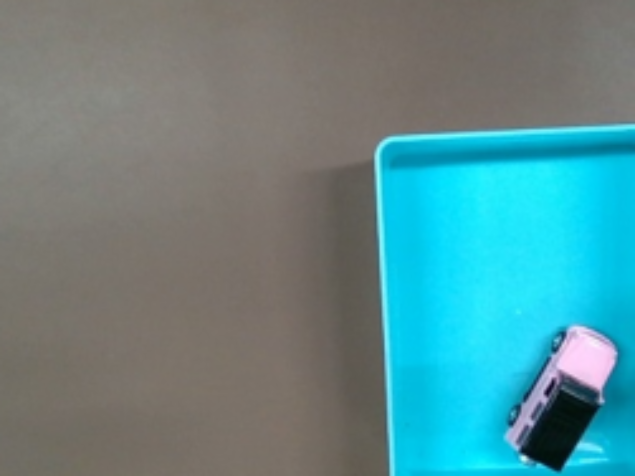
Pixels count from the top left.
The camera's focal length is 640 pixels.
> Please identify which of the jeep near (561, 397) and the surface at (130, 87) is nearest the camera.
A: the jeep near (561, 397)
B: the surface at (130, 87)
A: the jeep near (561, 397)
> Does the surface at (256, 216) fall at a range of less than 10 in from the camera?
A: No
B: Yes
A: No
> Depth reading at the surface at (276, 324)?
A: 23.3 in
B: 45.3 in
A: 23.3 in
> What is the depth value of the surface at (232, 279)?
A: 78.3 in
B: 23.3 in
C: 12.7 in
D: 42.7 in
B: 23.3 in
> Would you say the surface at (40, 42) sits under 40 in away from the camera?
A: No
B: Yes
B: Yes
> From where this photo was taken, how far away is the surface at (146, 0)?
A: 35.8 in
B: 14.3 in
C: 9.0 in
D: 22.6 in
D: 22.6 in
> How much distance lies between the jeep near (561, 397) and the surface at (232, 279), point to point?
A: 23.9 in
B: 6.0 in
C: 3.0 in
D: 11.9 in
D: 11.9 in
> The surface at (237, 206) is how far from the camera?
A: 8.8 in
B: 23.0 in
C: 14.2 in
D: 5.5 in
B: 23.0 in
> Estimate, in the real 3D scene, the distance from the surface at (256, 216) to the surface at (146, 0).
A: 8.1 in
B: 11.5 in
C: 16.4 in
A: 8.1 in
